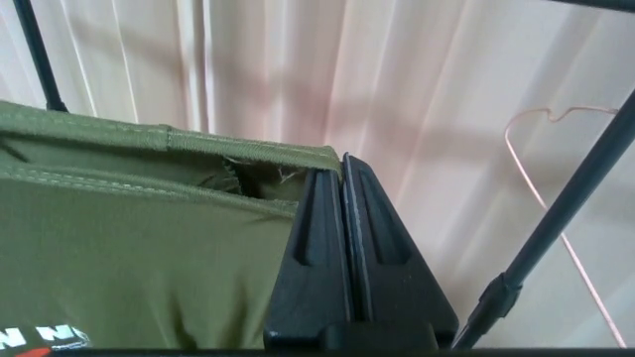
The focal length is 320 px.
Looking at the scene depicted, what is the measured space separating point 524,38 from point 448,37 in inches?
3.86

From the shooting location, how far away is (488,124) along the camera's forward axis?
1.697 ft

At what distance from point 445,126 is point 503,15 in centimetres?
17.7

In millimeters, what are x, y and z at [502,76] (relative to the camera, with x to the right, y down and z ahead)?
(276, -152, 468)

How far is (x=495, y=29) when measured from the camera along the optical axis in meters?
0.433

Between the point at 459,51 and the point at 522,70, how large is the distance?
95mm

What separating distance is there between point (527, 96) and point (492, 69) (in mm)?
72

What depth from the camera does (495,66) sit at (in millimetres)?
461

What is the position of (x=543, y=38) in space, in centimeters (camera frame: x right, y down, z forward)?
(30.9, -19.2, 42.8)

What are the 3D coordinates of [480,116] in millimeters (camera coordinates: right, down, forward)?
(266, -102, 512)

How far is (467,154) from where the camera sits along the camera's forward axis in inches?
22.03

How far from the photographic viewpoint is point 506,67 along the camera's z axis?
1.507 feet

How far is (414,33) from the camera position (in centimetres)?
46.1

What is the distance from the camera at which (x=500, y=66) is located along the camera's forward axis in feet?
1.509

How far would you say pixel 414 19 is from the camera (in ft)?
1.476

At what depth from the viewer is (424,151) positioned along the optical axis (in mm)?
577

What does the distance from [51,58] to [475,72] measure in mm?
837

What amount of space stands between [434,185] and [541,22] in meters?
0.304
